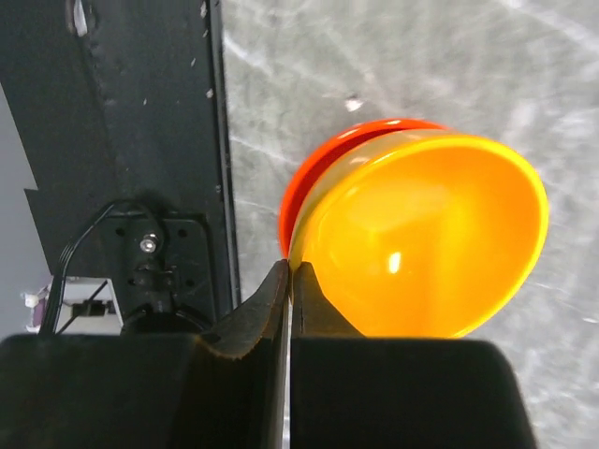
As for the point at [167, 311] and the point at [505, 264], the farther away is the point at [167, 311].
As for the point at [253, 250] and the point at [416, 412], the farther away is the point at [253, 250].
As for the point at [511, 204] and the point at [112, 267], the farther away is the point at [112, 267].
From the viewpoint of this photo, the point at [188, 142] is 0.22 metres away.
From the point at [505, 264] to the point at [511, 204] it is 0.03 metres.
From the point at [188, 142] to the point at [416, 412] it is 0.22 metres.
